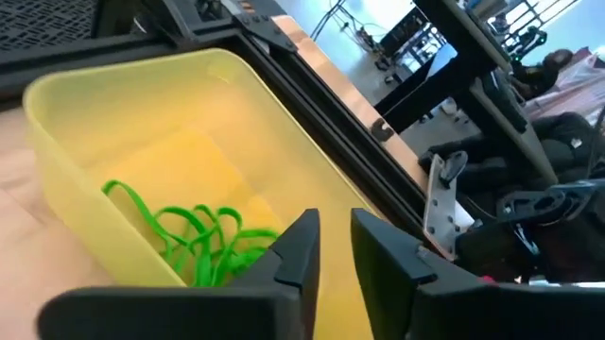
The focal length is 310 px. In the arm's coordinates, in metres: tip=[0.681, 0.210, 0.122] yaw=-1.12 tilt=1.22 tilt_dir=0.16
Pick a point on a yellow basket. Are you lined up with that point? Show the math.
Yellow basket: at (173, 124)
Going straight down, the gripper lands at: (205, 313)
Offset right in the picture ≈ -0.058 m
Offset up in the picture ≈ 0.114 m
Picture right, in the arm's axes = (cos(yaw), sin(yaw)) = (cos(-1.12), sin(-1.12)) = (0.436, -0.900)
Picture up, in the arm's axes = (-sin(yaw), cos(yaw)) = (0.900, 0.436)
Move = offset right · picture right + offset up · picture up = -0.058 · (0.436, -0.900) + 0.114 · (0.900, 0.436) = (0.077, 0.102) m
Goal = tip + move = (0.681, 0.210) + (0.077, 0.102) = (0.758, 0.312) m
Distance to move = √(0.077² + 0.102²) = 0.128 m
Lined up (within 0.02 m)? 0.128 ≥ 0.02, so no
